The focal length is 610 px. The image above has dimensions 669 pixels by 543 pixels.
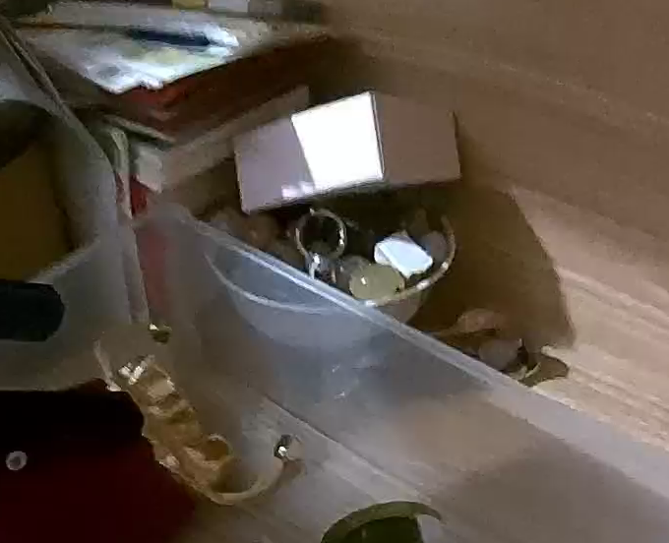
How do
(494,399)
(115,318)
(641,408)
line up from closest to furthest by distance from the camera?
(494,399) → (115,318) → (641,408)

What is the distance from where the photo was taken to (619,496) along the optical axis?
15.8 centimetres

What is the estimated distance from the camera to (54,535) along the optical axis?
176mm

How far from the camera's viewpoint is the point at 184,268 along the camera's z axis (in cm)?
25.7

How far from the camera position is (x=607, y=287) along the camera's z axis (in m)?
0.261

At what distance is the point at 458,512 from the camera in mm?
211

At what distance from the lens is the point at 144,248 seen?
0.241 m

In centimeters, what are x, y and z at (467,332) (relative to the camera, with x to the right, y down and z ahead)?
(5.9, 2.7, 26.6)

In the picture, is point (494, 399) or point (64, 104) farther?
point (64, 104)

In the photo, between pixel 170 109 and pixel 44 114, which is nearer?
pixel 170 109

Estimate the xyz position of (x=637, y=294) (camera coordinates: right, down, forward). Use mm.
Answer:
(136, 7, 253)

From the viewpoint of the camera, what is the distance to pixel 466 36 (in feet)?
0.823

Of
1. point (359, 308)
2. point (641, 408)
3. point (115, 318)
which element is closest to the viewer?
point (359, 308)

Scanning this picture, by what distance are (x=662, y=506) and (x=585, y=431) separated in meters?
0.033

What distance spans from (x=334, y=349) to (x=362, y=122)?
83 millimetres

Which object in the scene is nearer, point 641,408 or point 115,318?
point 115,318

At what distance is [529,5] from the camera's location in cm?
22.8

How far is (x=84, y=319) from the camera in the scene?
8.92 inches

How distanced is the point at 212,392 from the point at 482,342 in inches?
4.90

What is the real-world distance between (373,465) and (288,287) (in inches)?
3.09

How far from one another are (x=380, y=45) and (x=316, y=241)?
0.339ft

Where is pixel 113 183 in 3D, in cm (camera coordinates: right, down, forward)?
(-9.8, -4.2, 25.6)

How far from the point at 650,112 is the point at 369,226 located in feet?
0.410
